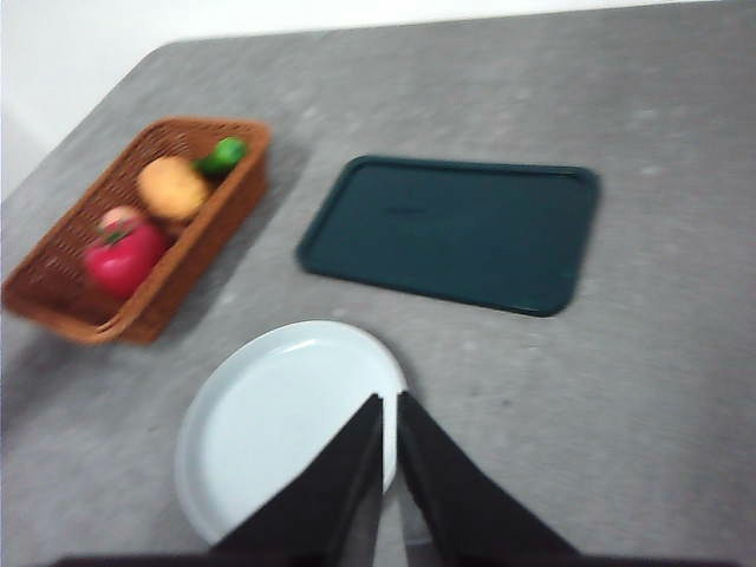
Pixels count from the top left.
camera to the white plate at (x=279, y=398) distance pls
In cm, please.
about 43.9 cm
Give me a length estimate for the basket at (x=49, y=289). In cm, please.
about 28.6 cm
